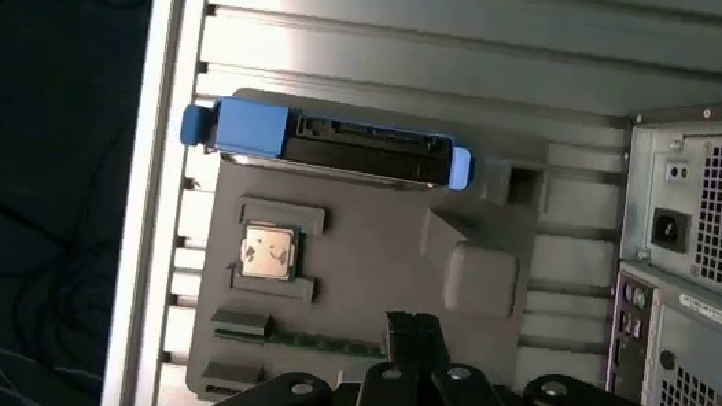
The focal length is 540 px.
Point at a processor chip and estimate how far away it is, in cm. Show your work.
Location: (268, 251)
Edges: (240, 249), (295, 255)
Size in the image = sqrt((295 - 240)^2 + (255 - 249)^2) = 55 px
True size ≈ 3.5 cm
Depth = focal length * true size / size in the image = 540 * 3.5 / 55 = 34.4 cm
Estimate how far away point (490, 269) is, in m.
0.229
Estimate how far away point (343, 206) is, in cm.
36.4
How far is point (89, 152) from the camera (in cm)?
117.5
